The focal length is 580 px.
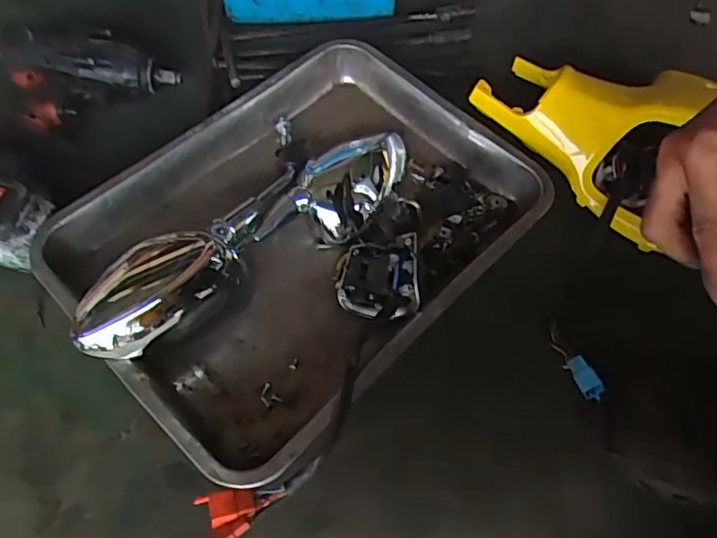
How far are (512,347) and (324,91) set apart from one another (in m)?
0.342

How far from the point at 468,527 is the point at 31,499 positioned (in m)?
0.326

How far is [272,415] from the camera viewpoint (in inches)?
18.22

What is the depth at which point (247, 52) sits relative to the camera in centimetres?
65.0

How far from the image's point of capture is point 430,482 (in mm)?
449

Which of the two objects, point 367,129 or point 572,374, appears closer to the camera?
point 572,374

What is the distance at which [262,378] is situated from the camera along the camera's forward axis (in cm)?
47.8

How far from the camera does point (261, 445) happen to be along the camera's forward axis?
1.467 feet

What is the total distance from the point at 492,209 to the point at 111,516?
1.367 feet

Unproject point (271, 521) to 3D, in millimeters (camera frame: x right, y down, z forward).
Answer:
(-64, 185, 426)

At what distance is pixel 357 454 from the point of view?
0.453 metres

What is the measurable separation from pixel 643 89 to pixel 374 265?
322 millimetres

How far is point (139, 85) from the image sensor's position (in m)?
0.592

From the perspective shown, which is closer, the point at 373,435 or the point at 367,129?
the point at 373,435

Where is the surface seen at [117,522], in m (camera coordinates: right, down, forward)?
(-0.177, 0.186, 0.425)

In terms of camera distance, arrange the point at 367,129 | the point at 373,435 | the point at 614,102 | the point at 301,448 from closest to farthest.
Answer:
1. the point at 301,448
2. the point at 373,435
3. the point at 614,102
4. the point at 367,129

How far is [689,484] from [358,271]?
11.80 inches

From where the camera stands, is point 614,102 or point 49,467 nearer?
point 49,467

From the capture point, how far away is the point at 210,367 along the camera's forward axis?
48.1 cm

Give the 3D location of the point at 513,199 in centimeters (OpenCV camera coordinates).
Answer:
(15.1, -6.8, 56.6)

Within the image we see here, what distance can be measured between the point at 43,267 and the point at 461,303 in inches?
13.40

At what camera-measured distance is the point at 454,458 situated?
455mm

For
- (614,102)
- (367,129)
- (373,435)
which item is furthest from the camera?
(367,129)
